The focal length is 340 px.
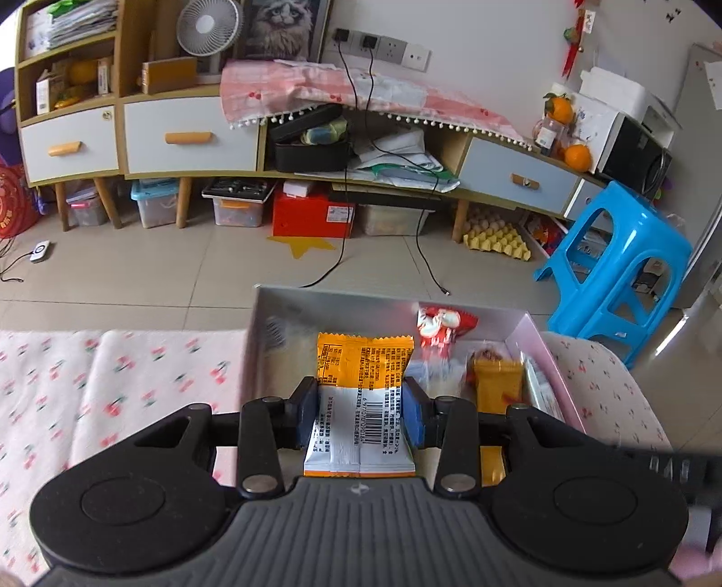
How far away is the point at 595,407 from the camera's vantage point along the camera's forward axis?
0.285 m

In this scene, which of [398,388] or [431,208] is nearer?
[398,388]

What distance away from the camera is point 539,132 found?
851 millimetres

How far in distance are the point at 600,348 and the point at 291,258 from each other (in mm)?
734

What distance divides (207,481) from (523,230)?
1511 millimetres

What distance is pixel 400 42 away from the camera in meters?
0.798

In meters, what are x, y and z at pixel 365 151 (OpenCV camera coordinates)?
(0.020, -0.415, 0.833)

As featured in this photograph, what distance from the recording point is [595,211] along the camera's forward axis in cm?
79.9

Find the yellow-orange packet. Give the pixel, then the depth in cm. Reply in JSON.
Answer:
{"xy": [363, 398], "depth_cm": 14.1}

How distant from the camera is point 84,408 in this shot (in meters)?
0.177

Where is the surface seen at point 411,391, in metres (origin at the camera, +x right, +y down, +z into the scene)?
(0.021, 0.033, 0.127)

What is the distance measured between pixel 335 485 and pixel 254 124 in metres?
0.819

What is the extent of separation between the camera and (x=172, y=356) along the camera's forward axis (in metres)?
0.230

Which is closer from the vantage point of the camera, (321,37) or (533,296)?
(321,37)

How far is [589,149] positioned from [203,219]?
1291mm

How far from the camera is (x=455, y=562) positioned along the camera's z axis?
0.039 m

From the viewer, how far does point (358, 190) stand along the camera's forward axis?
2.847 feet

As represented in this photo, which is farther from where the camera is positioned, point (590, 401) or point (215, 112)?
point (215, 112)
